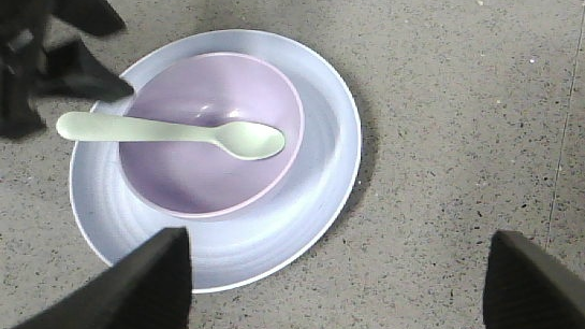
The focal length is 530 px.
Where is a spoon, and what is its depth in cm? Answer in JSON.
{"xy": [244, 140], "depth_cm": 40.8}
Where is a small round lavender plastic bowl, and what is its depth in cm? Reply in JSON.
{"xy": [191, 181], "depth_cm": 40.4}
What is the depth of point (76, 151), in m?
0.408
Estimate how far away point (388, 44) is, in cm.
47.3
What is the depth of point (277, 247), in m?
0.373
